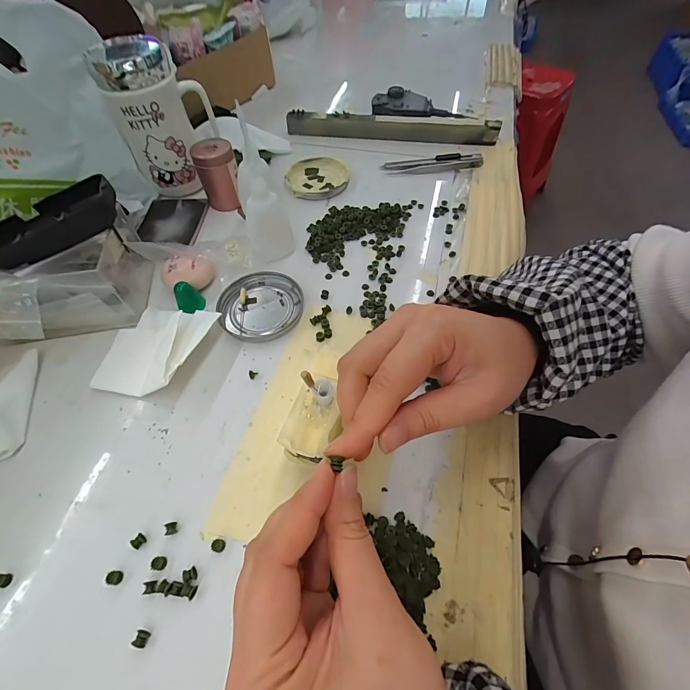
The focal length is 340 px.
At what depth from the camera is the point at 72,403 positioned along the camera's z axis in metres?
0.28

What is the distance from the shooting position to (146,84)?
346mm

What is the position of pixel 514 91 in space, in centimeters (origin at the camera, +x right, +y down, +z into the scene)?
(28.4, -42.5, 57.6)

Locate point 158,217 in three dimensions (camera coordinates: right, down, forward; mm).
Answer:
(-219, -150, 404)

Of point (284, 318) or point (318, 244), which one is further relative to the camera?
point (318, 244)

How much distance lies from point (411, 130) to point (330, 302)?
319 mm

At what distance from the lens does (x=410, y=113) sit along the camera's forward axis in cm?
48.5

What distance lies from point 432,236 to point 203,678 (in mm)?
398

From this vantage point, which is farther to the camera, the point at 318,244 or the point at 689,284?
the point at 318,244

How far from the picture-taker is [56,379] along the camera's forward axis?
29.2 centimetres

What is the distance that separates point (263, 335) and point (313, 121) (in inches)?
14.22

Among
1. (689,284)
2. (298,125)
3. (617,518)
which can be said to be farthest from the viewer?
(298,125)

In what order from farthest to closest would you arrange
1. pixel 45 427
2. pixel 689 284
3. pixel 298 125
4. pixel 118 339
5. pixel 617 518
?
pixel 298 125
pixel 118 339
pixel 45 427
pixel 689 284
pixel 617 518

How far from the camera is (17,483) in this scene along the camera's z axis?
0.24 meters

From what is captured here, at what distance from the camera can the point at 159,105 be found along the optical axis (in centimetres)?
35.3

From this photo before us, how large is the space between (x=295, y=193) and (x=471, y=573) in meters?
0.41

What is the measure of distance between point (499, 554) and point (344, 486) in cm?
13.1

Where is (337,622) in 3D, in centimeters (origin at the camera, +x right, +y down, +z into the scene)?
(-0.3, 10.4, 12.9)

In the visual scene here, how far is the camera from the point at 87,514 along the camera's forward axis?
0.23 m

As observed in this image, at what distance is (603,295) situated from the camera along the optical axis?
0.27m

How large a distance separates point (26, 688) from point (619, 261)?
1.597 feet

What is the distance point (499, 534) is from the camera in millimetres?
220

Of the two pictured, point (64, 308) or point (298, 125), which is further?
point (298, 125)
